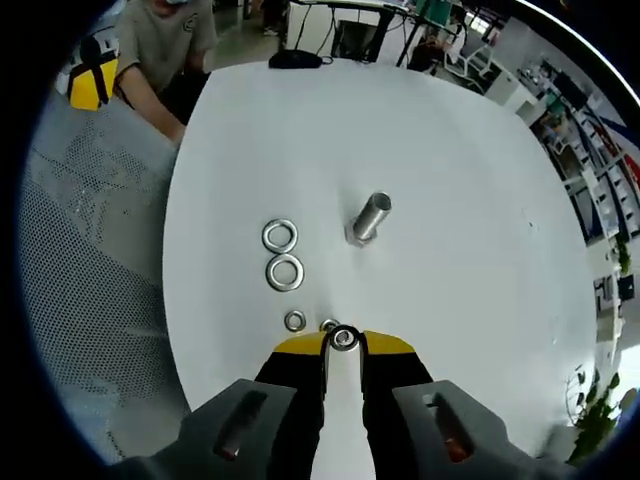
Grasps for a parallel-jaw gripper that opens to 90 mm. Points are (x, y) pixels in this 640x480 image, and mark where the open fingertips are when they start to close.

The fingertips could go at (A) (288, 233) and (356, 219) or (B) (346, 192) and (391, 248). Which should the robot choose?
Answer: B

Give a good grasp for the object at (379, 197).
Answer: [[338, 225], [398, 214]]

